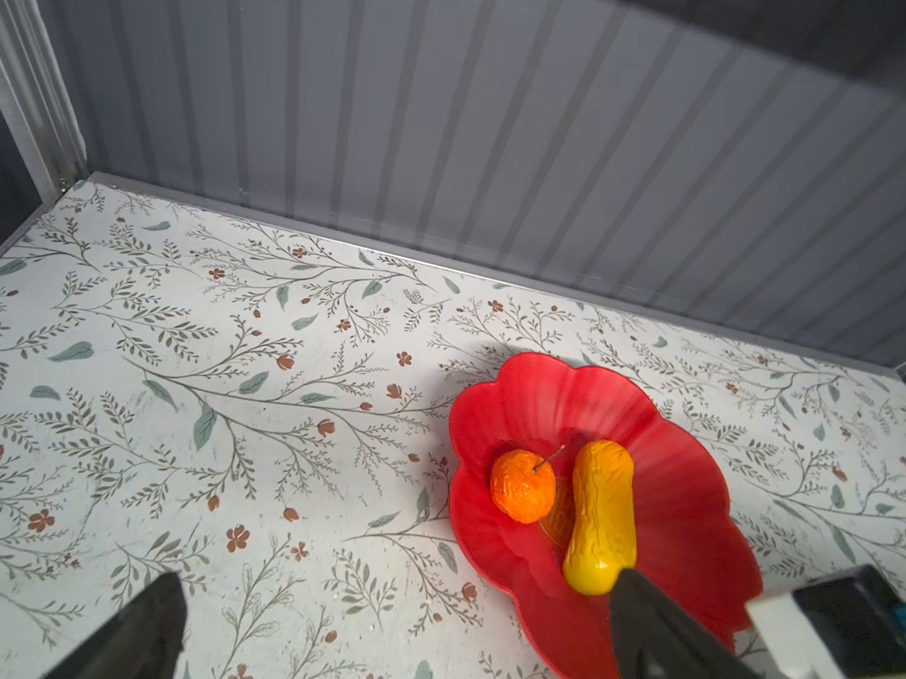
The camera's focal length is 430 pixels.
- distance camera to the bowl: 41.0 centimeters
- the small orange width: 5.1 centimeters
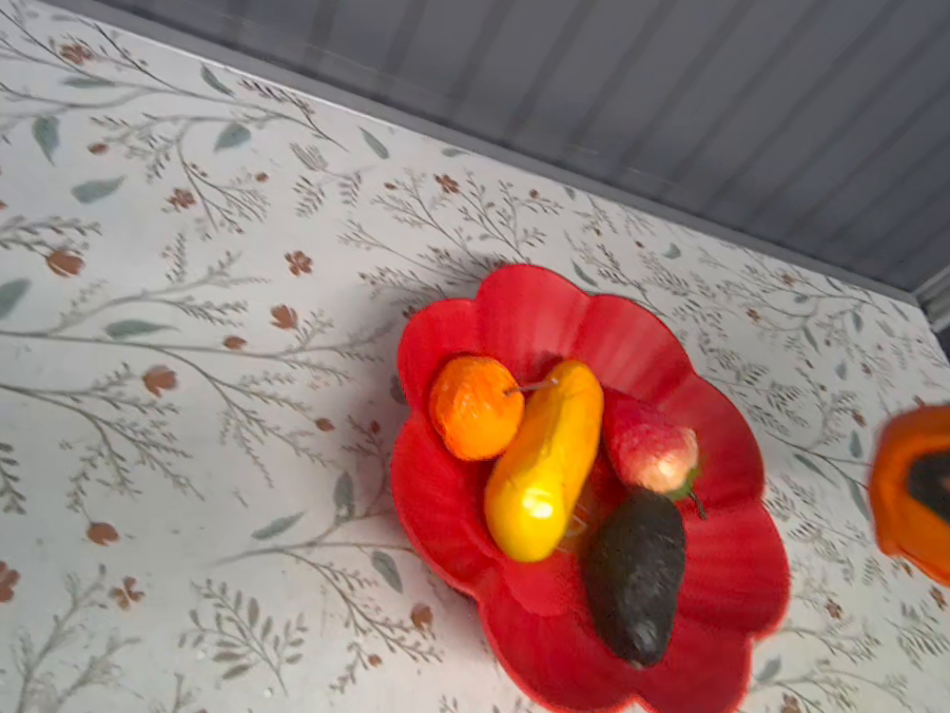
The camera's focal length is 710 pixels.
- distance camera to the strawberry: 41.0 centimeters
